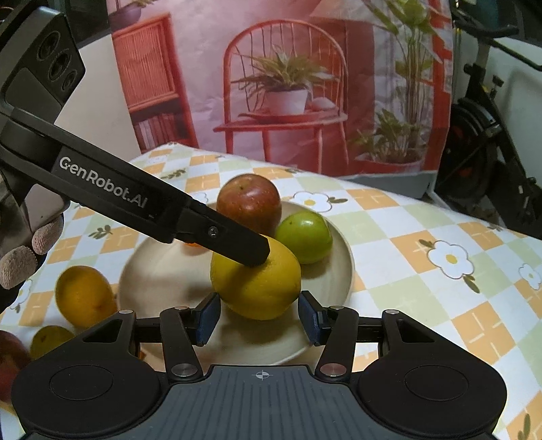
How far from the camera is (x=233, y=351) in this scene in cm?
16.1

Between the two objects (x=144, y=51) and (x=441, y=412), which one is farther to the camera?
(x=144, y=51)

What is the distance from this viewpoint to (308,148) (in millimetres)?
856

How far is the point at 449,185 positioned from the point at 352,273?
1180 mm

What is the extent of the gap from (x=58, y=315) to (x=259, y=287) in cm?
23.7

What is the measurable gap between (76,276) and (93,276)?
0.016 m

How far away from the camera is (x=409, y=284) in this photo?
19.2cm

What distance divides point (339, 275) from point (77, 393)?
0.186 m

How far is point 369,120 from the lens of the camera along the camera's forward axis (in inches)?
31.37

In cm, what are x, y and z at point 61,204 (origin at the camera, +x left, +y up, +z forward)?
(10.5, 1.7, 10.3)

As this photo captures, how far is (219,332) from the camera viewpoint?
177mm

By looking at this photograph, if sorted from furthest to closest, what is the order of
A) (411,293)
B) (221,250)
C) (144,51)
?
(144,51) → (411,293) → (221,250)

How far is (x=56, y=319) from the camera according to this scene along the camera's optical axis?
0.646 ft

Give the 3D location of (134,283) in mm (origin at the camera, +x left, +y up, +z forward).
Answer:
(112, -42, 206)

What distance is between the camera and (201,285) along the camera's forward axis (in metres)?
0.217

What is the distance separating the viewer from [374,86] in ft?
2.344

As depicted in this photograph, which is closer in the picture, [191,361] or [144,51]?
[191,361]

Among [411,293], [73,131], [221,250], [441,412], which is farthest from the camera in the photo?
[73,131]

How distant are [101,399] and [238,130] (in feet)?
2.819

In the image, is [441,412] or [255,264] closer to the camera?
[441,412]

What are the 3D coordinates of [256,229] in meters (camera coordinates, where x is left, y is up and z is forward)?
(0.002, 0.007, 0.225)

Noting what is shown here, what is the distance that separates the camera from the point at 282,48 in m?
0.626

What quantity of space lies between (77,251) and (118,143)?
97.5 cm
